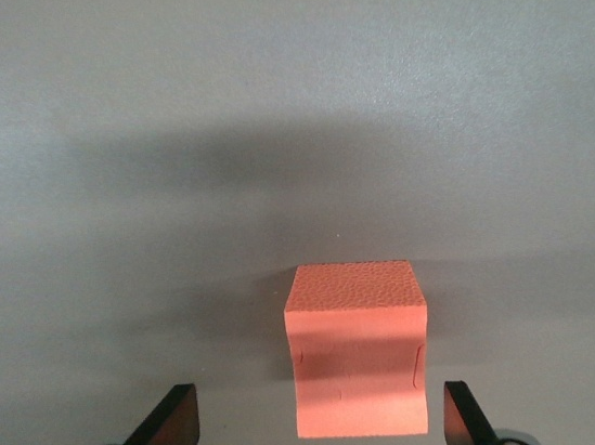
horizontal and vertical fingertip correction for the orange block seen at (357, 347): Right: 1.4 cm; up: 1.1 cm
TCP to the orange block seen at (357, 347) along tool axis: 1.8 cm
